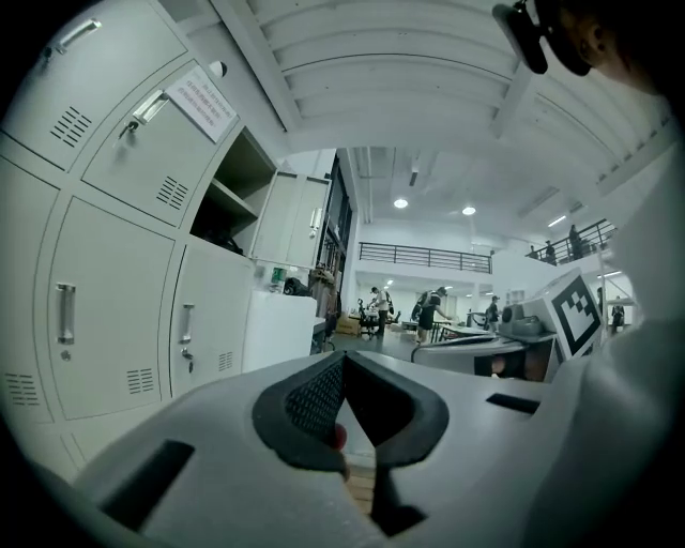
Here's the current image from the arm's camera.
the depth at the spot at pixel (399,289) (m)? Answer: ~5.98 metres
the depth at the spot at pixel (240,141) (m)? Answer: ~0.46 metres
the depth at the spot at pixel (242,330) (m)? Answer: ~0.54 metres
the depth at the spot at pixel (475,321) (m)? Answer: ~4.57 metres
